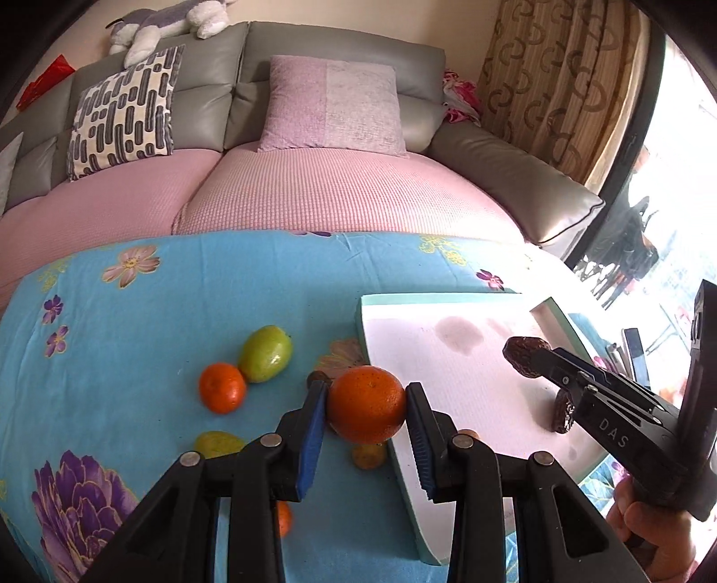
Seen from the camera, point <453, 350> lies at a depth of 0.27m.
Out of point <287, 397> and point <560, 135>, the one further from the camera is point <560, 135>.
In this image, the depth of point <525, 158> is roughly 0.62m.
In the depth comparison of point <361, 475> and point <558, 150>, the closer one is point <361, 475>.
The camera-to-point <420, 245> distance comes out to 0.39m.
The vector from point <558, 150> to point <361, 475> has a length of 1.07m.
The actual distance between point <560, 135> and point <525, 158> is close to 0.25m.
